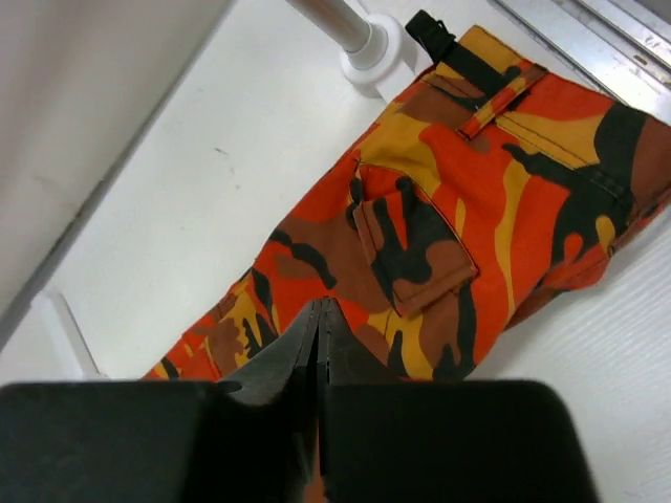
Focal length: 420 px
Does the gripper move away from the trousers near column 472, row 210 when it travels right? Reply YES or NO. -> NO
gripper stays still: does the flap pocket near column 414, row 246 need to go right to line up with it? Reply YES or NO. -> NO
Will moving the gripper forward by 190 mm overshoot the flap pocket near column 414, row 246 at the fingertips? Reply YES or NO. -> YES
